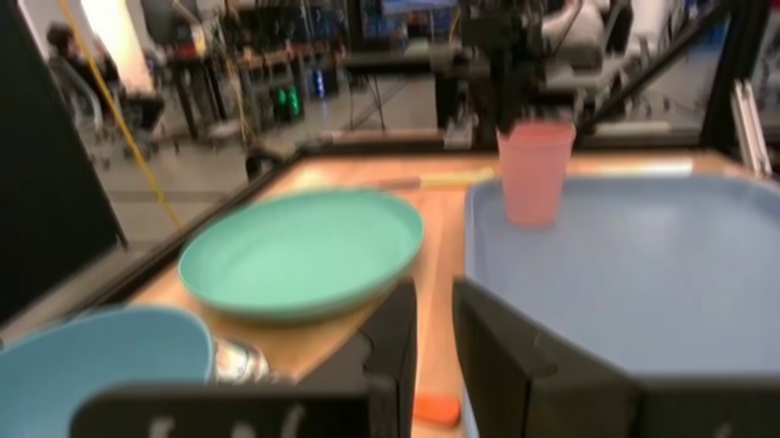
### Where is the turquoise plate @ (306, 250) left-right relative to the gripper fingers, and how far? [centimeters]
left 11.6 cm

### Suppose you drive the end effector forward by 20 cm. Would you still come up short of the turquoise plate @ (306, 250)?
yes

